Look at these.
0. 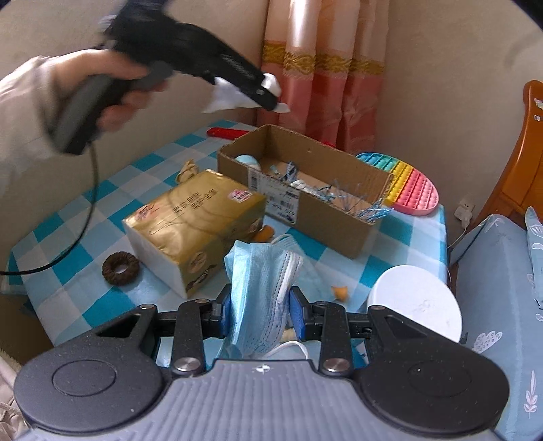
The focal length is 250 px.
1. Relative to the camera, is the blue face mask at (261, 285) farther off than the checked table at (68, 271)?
No.
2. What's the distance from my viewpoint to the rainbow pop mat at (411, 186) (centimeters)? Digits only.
44.1
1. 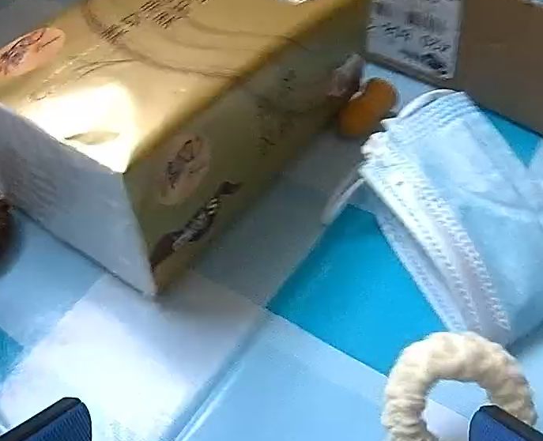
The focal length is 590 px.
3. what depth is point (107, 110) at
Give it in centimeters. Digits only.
16.8
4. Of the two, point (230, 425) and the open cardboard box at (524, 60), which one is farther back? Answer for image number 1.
open cardboard box at (524, 60)
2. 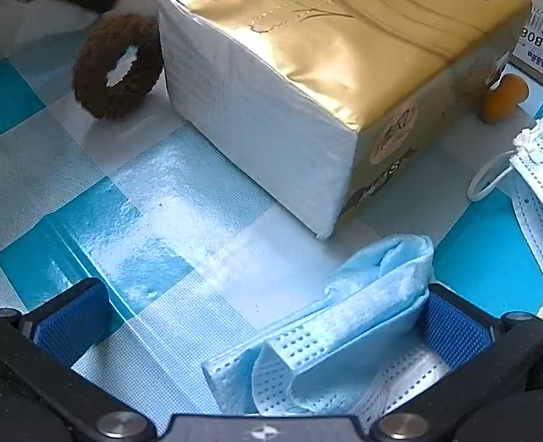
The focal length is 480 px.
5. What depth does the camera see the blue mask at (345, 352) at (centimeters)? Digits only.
11.4
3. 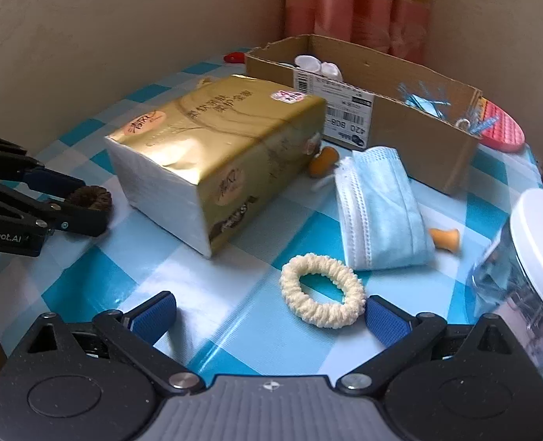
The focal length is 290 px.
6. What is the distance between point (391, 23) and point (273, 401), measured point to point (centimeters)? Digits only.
80.7
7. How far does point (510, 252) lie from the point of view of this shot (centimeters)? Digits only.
12.0
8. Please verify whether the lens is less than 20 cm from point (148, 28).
No.
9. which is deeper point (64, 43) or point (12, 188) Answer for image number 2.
point (64, 43)
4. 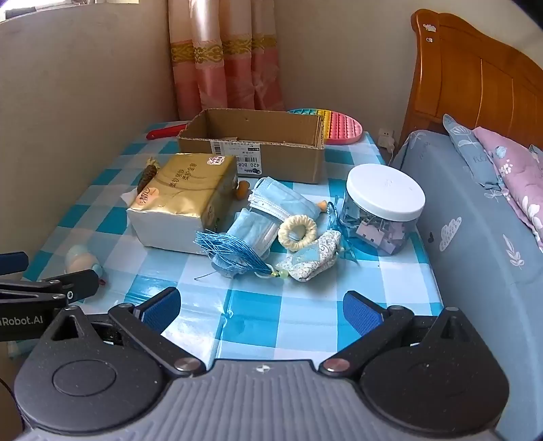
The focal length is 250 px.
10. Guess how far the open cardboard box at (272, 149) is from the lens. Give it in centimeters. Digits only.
35.3
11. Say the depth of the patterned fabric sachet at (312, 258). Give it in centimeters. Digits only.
24.7
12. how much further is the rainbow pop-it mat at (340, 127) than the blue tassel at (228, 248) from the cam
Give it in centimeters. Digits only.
29.4
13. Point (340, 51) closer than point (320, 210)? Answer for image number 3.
No.
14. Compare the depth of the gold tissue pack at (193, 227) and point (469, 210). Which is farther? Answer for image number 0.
point (469, 210)
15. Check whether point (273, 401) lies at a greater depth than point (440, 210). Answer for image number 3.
No.
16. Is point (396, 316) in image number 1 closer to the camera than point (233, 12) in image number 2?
No.
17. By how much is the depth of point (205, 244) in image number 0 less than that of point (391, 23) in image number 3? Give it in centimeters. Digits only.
34.3
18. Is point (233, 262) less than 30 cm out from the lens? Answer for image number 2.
Yes.
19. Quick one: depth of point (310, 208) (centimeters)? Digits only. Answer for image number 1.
22.2
